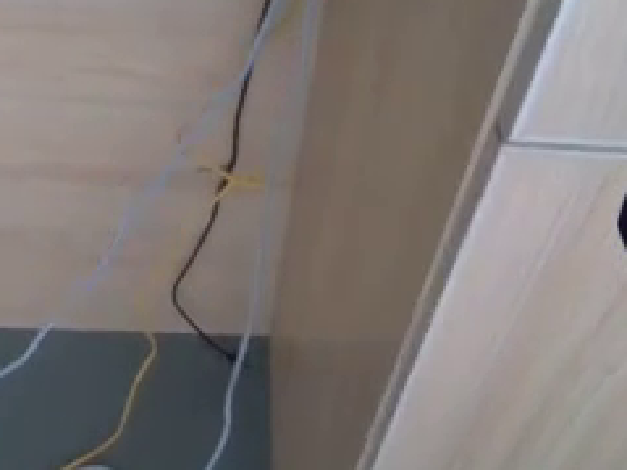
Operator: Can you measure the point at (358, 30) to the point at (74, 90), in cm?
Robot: 37.0
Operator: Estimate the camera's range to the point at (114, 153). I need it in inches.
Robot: 39.7
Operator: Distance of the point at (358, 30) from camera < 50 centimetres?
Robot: no
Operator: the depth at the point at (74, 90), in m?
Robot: 0.944
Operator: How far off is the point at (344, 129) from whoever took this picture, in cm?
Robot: 74.5
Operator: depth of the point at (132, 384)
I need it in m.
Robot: 1.136
